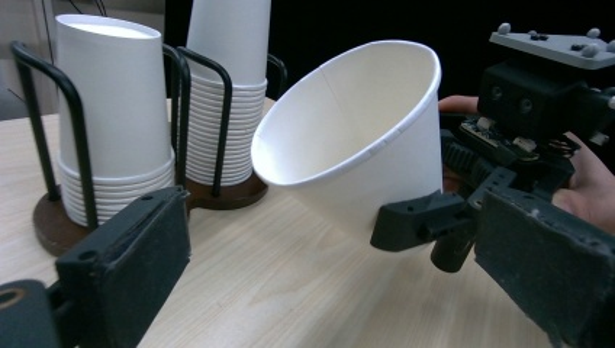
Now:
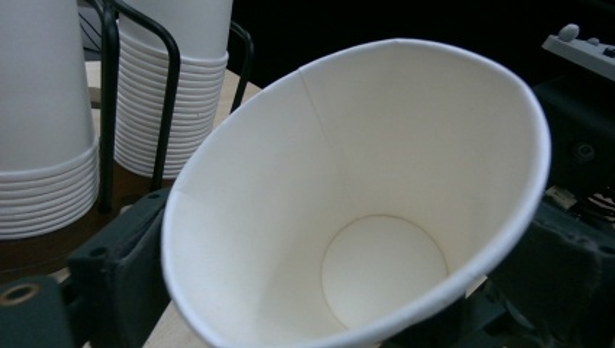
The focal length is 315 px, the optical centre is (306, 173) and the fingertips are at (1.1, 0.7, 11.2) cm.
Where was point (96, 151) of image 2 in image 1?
[173, 165]
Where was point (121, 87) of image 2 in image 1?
[190, 116]
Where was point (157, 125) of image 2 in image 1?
[216, 141]
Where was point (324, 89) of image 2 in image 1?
[336, 77]
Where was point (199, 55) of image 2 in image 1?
[245, 83]
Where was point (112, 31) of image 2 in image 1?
[187, 71]
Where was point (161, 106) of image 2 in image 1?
[219, 126]
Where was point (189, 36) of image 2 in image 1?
[238, 69]
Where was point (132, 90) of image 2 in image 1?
[198, 116]
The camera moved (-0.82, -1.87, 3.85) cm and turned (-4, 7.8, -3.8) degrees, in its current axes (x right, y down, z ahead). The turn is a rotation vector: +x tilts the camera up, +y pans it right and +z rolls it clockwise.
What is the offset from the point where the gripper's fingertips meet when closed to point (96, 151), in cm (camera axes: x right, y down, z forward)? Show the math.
Match in image 1: (173, 165)
Lens distortion: small
With the camera's turn undone = (173, 165) rotated by (4, -7.8, 3.8) degrees = (120, 131)
Disparity in x = 120 − 96 = 24 px
Pixels from centre = 120 − 306 = -186 px
Depth = (focal length × move right − pixels from centre × move ahead) ÷ disparity = (315 × (-0.82) − (-186) × 3.85) ÷ 24 = (-258.3 − (-716.1)) ÷ 24 = 457.8 ÷ 24 = 19.1 cm
Right of the camera = (x − centre x) × depth ÷ focal length = (96 − 306) × 19.1 ÷ 315 = -12.7 cm
Down from the camera = (y − centre y) × depth ÷ focal length = (151 − 173) × 19.1 ÷ 315 = -1.3 cm
Offset = (right, down, depth) − fingertips = (-12.7, -1.3, 19.1) − (1.1, 0.7, 11.2) = (-13.8, -2.0, 7.9) cm
Between the fingers? no
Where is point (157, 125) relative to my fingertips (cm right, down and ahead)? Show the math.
Match in image 1: (216, 141)
Lens distortion: small
With the camera's turn undone = (216, 141) rotated by (4, -7.8, 3.8) degrees = (169, 109)
Disparity in y = 109 − 125 = -16 px
Pixels from centre = 109 − 173 = -64 px
Depth = (focal length × move down − pixels from centre × move ahead) ÷ disparity = (315 × (-1.87) − (-64) × 3.85) ÷ (-16) = (-589.05 − (-246.4)) ÷ (-16) = -342.65 ÷ (-16) = 21.4 cm
Right of the camera = (x − centre x) × depth ÷ focal length = (157 − 306) × 21.4 ÷ 315 = -10.1 cm
Down from the camera = (y − centre y) × depth ÷ focal length = (125 − 173) × 21.4 ÷ 315 = -3.3 cm
Offset = (right, down, depth) − fingertips = (-10.1, -3.3, 21.4) − (1.1, 0.7, 11.2) = (-11.2, -4.0, 10.2) cm
Between the fingers? no
